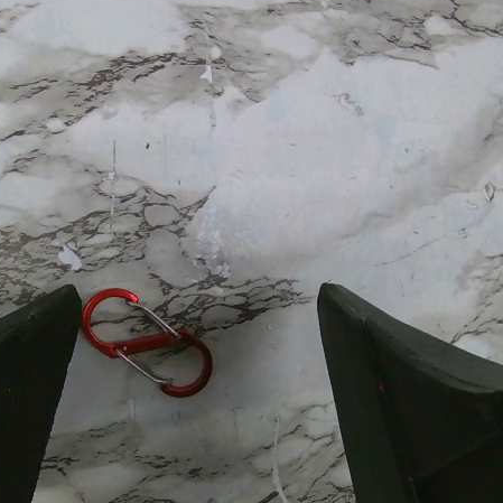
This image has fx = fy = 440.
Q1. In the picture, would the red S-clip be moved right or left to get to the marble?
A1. right

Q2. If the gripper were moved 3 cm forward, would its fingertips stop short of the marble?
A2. Yes.

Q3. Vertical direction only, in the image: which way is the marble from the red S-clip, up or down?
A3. up

